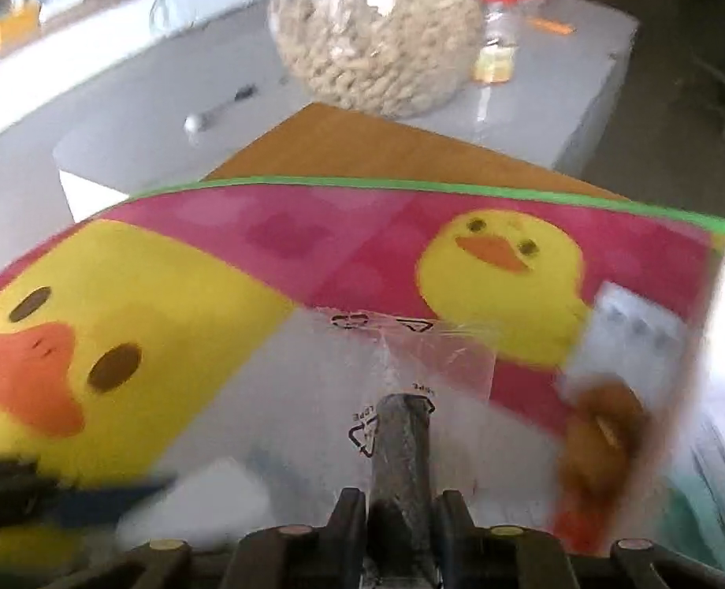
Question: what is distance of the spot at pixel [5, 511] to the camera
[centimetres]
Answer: 18 centimetres

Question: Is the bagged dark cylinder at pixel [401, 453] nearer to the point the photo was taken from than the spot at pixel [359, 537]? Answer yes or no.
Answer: No

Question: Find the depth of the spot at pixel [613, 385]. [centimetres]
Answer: 23 centimetres

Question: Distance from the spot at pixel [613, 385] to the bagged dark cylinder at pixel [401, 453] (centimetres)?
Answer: 14 centimetres

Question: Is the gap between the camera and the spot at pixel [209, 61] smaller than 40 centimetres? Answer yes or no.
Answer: No

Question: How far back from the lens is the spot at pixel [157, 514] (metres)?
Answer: 0.19 metres

